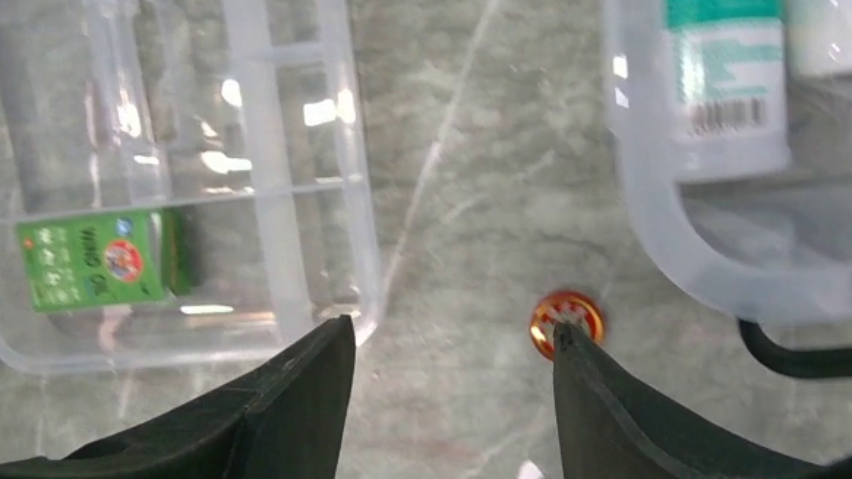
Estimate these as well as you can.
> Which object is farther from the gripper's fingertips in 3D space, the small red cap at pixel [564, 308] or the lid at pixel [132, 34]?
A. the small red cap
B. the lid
B
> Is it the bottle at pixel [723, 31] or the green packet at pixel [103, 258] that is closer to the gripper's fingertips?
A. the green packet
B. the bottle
B
